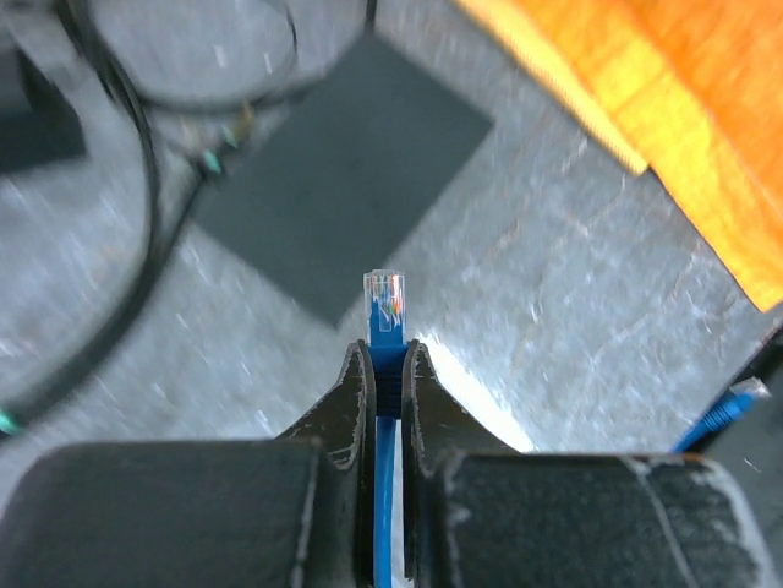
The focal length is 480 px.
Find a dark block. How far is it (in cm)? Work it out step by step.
Location: (319, 207)
Opposite edges: (284, 124), (412, 227)
Apparent span = sqrt((412 - 284)^2 + (227 - 124)^2) = 164 px
Physical span ≈ 9.3 cm
Distance = focal length * physical span / apparent span = 480 * 9.3 / 164 = 27.2 cm
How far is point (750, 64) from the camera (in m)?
0.275
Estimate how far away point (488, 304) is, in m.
0.294
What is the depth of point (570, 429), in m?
0.288
